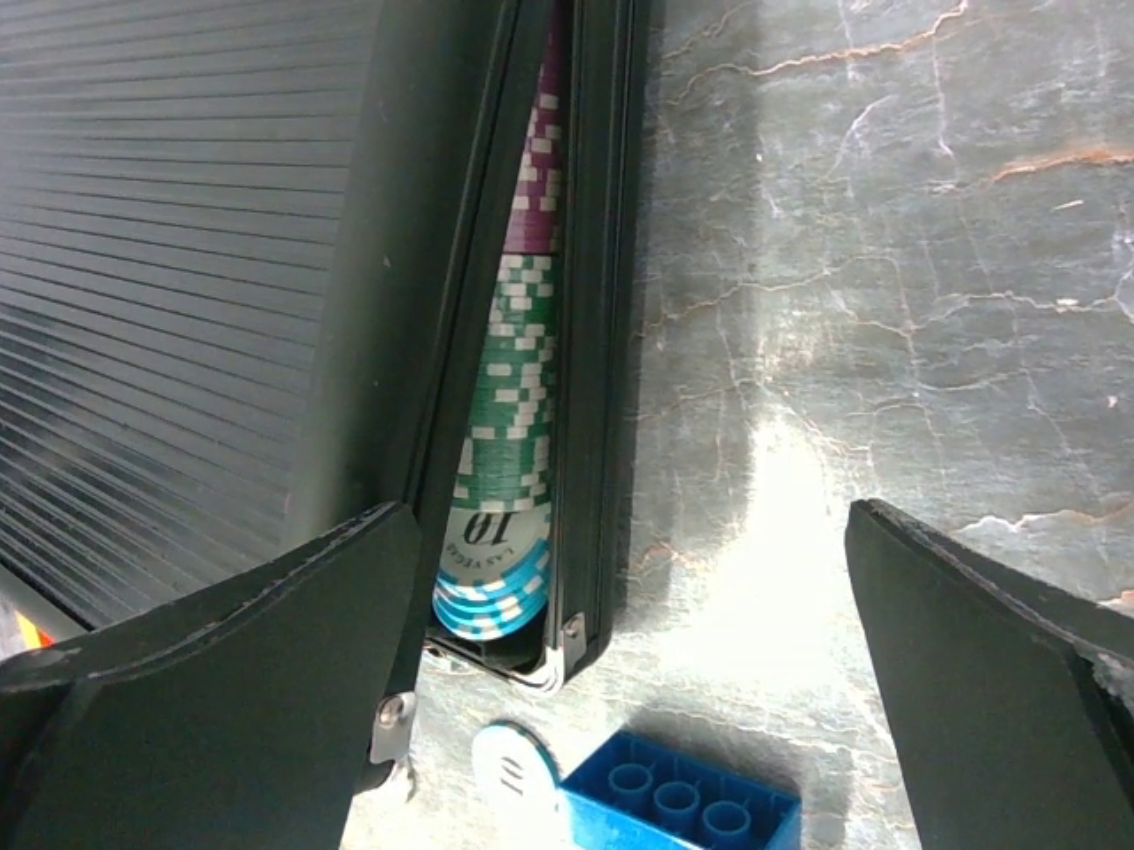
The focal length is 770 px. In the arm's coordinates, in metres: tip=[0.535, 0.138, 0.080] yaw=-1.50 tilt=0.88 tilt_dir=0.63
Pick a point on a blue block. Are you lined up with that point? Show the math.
Blue block: at (649, 801)
Going straight down, the gripper lands at: (759, 457)
Offset right in the picture ≈ -0.023 m
Offset up in the picture ≈ -0.102 m
Picture right, in the arm's axes = (cos(yaw), sin(yaw)) = (cos(-1.50), sin(-1.50)) = (0.071, -0.997)
Picture up, in the arm's axes = (-sin(yaw), cos(yaw)) = (0.997, 0.071)
Move = offset right * picture right + offset up * picture up = -0.023 * (0.071, -0.997) + (-0.102) * (0.997, 0.071) = (-0.103, 0.016) m
Target = tip + move = (0.535, 0.138) + (-0.103, 0.016) = (0.432, 0.154) m
Distance to move = sqrt((-0.103)^2 + 0.016^2) = 0.104 m
Lined up (within 0.02 m)? 0.104 >= 0.02, so no
